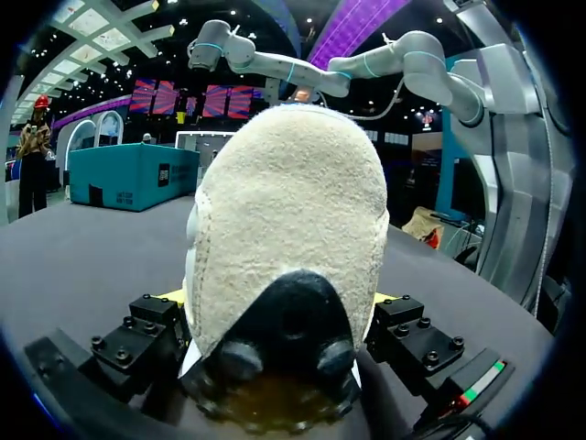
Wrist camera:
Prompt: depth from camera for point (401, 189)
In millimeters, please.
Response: 3960 millimeters or so.

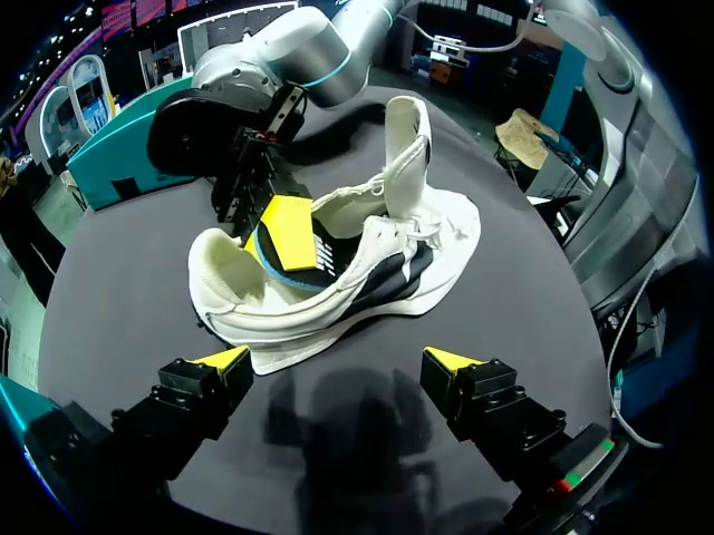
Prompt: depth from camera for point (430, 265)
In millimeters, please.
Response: 190 millimeters or so.

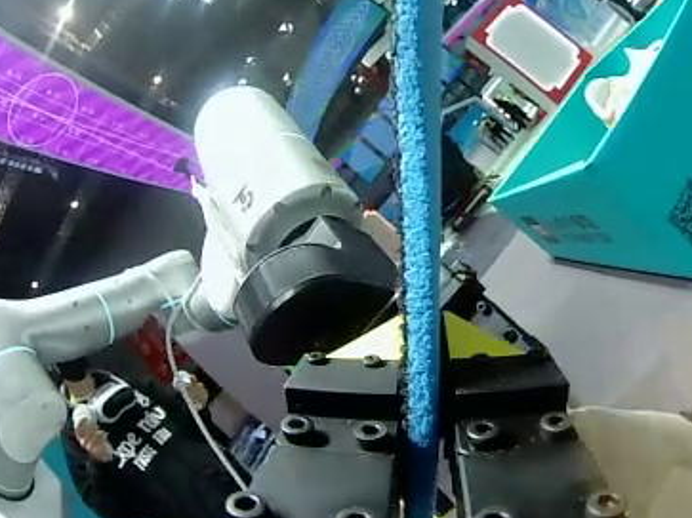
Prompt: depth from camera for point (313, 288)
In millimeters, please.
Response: 184 millimeters or so.

